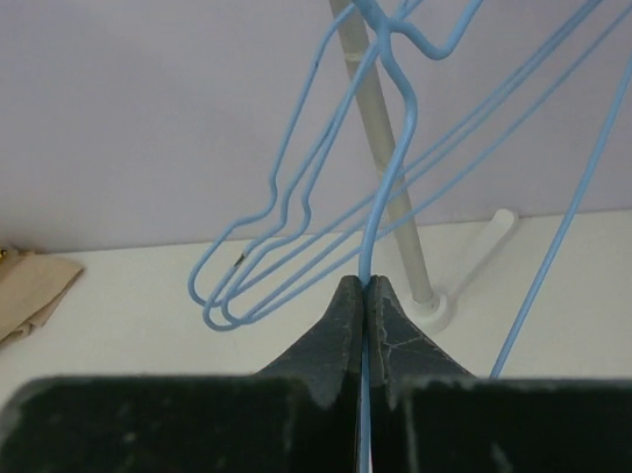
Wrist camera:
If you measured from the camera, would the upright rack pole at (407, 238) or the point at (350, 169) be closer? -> the upright rack pole at (407, 238)
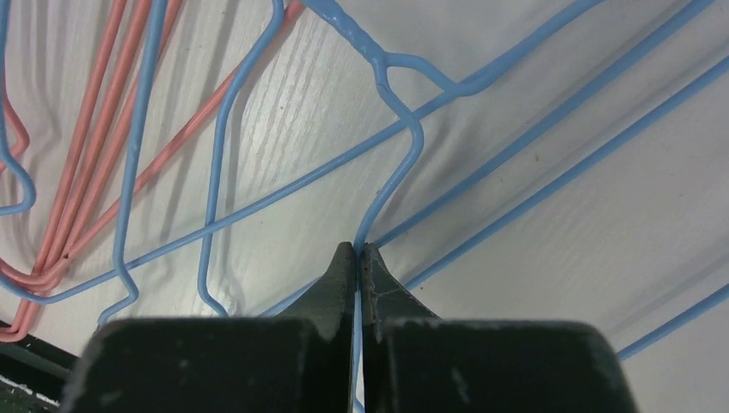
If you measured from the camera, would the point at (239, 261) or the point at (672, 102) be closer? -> the point at (672, 102)
